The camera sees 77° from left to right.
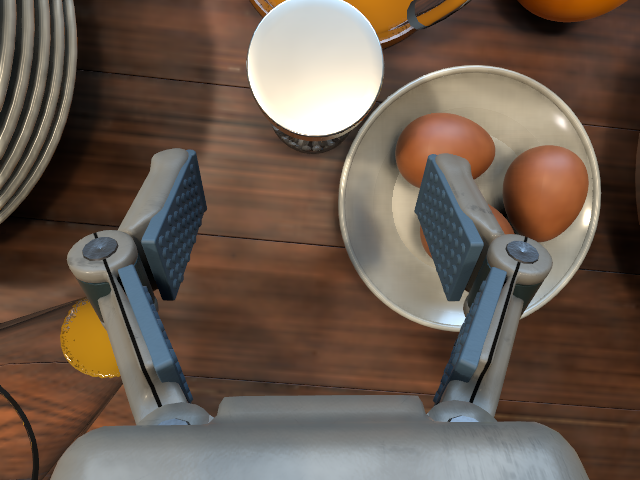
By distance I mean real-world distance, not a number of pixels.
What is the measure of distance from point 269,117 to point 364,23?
0.174 feet

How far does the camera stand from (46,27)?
0.554 ft

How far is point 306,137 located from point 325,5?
52mm

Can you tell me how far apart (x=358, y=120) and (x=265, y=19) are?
0.054 metres

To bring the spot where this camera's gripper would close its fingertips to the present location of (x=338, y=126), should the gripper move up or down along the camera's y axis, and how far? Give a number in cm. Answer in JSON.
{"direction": "up", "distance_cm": 3.1}

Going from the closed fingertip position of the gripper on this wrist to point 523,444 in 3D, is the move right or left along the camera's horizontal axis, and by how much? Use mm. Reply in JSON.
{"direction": "right", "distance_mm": 30}

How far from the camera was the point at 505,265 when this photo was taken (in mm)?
96

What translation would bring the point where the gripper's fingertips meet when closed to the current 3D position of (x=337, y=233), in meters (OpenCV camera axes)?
(0.013, 0.011, 0.118)

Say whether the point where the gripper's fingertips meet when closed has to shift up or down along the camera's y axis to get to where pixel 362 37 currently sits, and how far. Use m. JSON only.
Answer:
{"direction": "up", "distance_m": 0.066}

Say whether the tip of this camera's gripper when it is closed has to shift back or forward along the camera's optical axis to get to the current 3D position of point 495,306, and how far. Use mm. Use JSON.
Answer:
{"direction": "back", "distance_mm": 47}

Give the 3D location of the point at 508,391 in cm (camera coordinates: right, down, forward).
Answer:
(12.6, 10.2, 26.9)

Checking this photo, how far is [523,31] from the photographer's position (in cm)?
24.4

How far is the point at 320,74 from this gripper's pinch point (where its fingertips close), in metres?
0.058

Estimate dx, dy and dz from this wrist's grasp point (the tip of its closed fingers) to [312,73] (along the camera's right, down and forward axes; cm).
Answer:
(-0.1, -5.2, 2.6)

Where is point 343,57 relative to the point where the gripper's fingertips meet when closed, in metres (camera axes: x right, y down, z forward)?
(0.012, -0.058, 0.026)

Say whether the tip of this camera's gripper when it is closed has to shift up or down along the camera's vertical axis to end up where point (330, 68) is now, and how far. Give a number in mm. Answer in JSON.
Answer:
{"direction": "up", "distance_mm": 54}

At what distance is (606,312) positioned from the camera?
26.6 cm

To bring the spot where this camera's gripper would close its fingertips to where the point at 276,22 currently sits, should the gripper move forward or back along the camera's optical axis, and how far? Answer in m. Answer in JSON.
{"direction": "forward", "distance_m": 0.024}

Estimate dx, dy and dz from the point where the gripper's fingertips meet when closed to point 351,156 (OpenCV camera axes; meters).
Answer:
(0.020, -0.032, 0.095)

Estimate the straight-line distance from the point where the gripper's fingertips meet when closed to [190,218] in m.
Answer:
0.040
